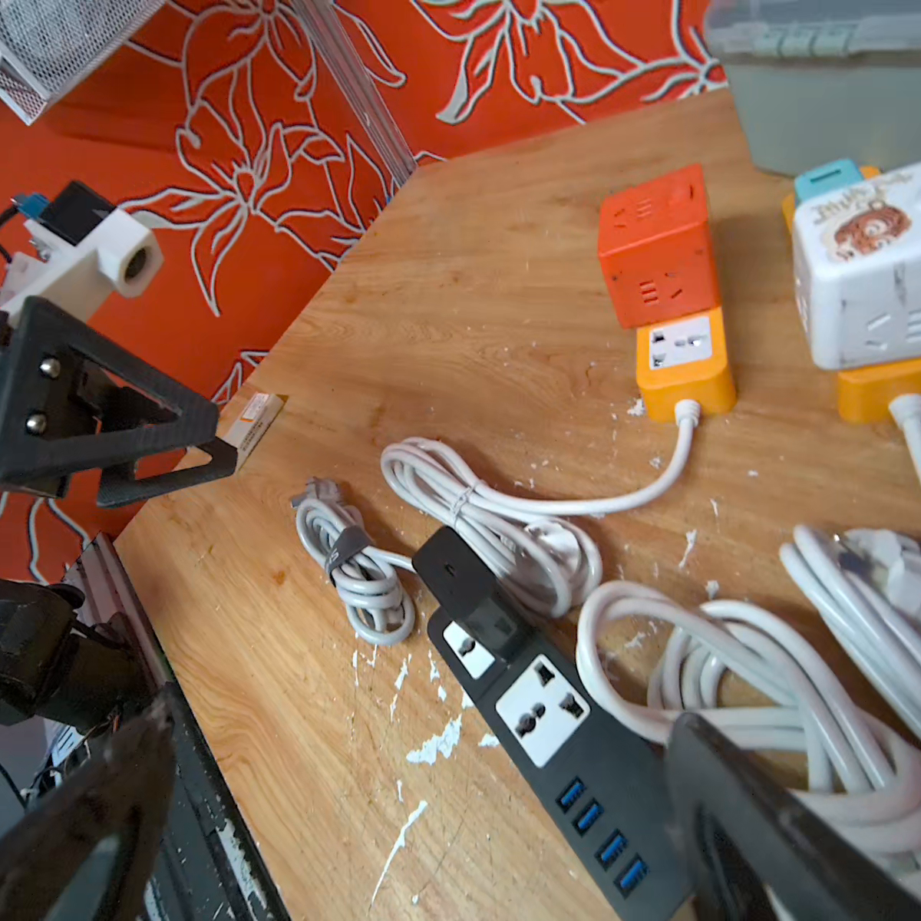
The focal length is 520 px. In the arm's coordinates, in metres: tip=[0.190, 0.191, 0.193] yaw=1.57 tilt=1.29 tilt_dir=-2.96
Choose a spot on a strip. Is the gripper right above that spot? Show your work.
Strip: pixel (562, 741)
Going straight down, the gripper lands at: (643, 871)
Error right in the image: about -0.021 m
Error up in the image: about 0.044 m
Image right, in the arm's axes = (cos(yaw), sin(yaw)) = (cos(1.57), sin(1.57)) = (0.001, 1.000)
Image up, in the arm's axes = (-sin(yaw), cos(yaw)) = (-1.000, 0.001)
Move = error right * image right + error up * image up = -0.021 * (0.001, 1.000) + 0.044 * (-1.000, 0.001) = (-0.044, -0.021) m
Goal = tip + move = (0.190, 0.191) + (-0.044, -0.021) = (0.146, 0.170) m
Distance to move = sqrt((-0.044)^2 + (-0.021)^2) = 0.049 m
Lined up (within 0.02 m)? 0.049 >= 0.02, so no
